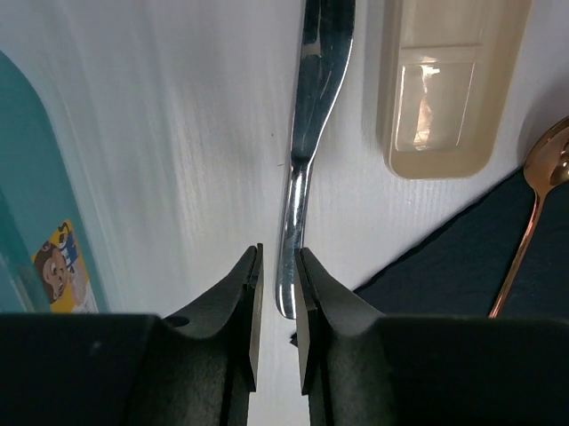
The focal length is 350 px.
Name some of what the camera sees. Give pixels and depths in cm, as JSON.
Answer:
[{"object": "knife", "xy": [302, 169], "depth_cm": 18.3}]

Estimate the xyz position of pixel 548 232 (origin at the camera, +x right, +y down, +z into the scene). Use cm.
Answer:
(15.1, 1.0, 19.8)

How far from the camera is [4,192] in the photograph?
0.425ft

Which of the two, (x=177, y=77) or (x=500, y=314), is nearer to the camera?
(x=177, y=77)

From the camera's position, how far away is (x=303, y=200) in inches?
7.58

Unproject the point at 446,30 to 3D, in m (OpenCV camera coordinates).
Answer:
(0.070, -0.080, 0.150)

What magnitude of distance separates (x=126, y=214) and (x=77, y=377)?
0.184 m

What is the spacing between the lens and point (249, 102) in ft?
0.551

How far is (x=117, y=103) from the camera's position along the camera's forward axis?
0.169 metres

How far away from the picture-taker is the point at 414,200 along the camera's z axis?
0.192 m

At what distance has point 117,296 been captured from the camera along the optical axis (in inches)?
9.08

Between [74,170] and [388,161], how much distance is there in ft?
0.546

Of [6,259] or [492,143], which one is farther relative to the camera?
[492,143]

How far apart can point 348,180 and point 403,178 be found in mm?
29

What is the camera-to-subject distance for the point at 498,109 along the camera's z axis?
167 mm

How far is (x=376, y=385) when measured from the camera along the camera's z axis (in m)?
0.038

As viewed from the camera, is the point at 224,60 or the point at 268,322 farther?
the point at 268,322

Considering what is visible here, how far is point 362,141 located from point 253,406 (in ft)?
0.779
